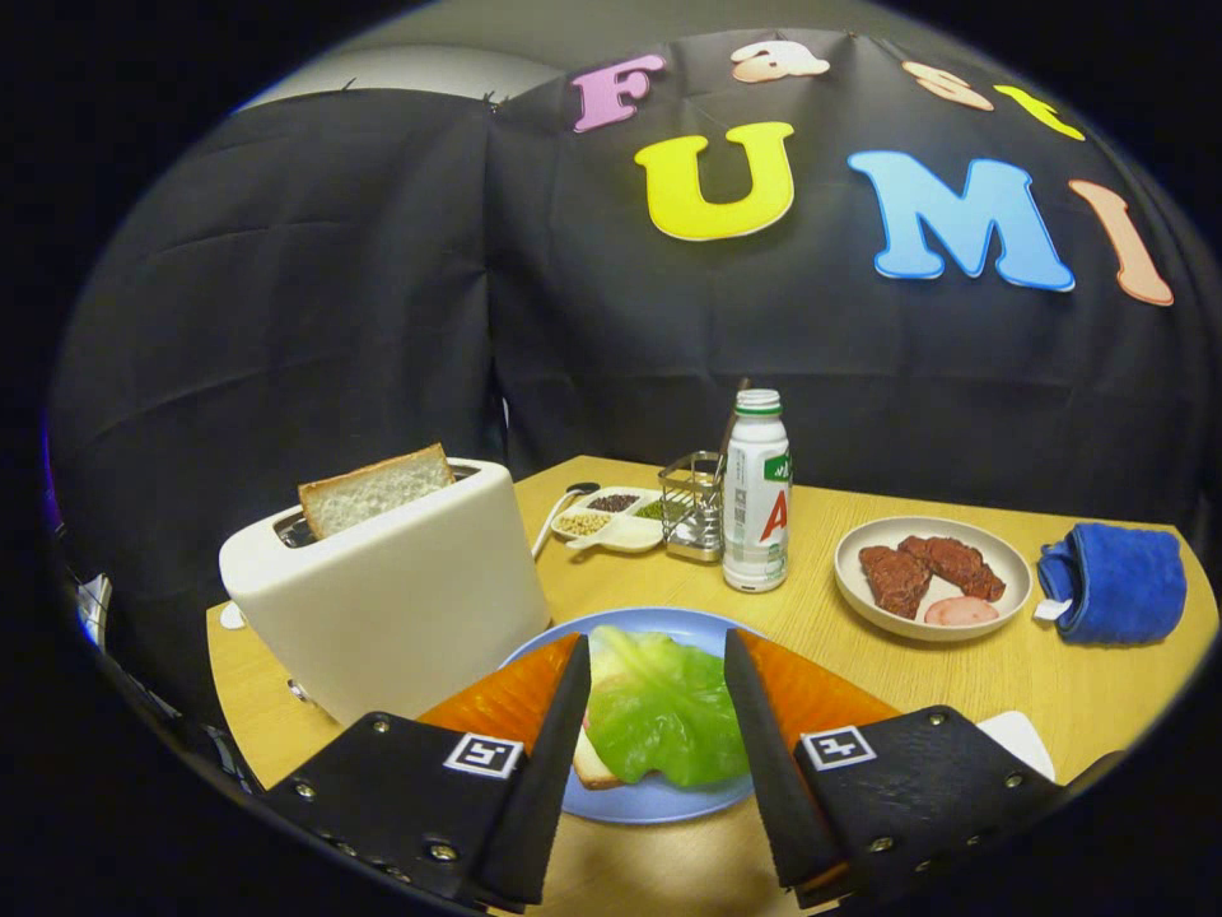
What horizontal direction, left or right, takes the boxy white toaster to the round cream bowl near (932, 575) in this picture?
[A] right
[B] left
[A] right
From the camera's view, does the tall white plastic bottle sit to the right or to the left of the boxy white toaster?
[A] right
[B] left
[A] right
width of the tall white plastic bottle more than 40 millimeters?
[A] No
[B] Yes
[B] Yes
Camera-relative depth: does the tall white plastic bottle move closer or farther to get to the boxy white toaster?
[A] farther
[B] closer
[B] closer
